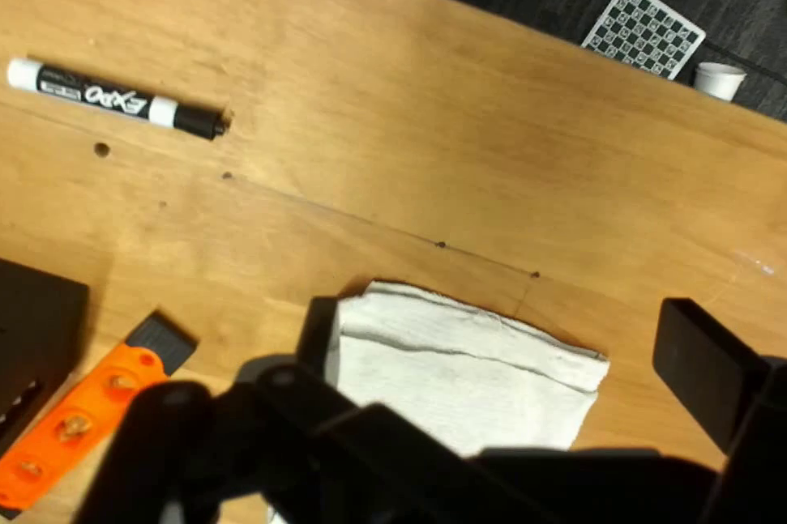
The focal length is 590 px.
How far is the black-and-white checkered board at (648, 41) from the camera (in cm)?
131.8
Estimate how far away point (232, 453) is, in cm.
11.1
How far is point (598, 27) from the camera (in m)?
1.25
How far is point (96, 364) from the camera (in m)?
0.43
